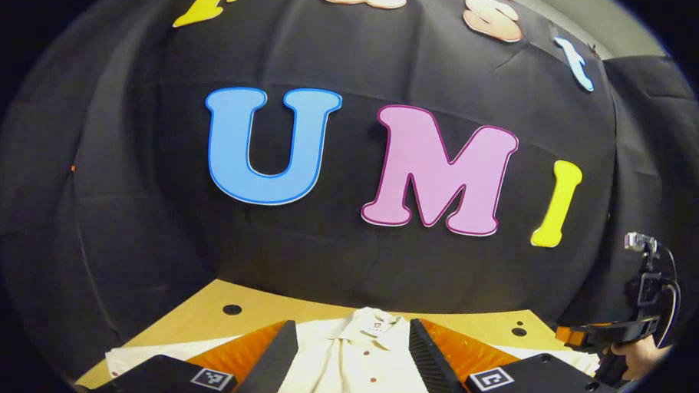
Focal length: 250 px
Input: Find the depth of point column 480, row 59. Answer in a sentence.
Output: Point column 480, row 59 has a depth from the camera of 449 mm.
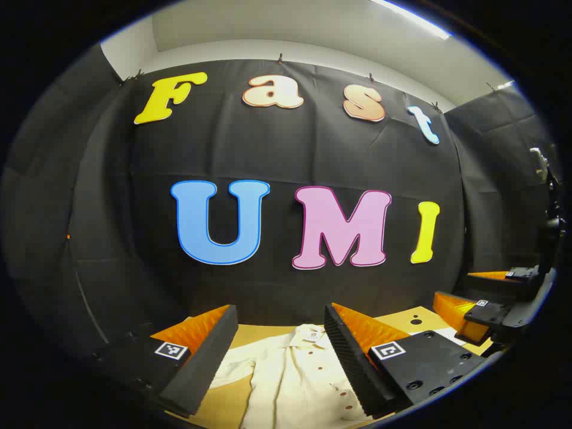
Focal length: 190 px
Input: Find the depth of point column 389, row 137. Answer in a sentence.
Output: Point column 389, row 137 has a depth from the camera of 617 mm.
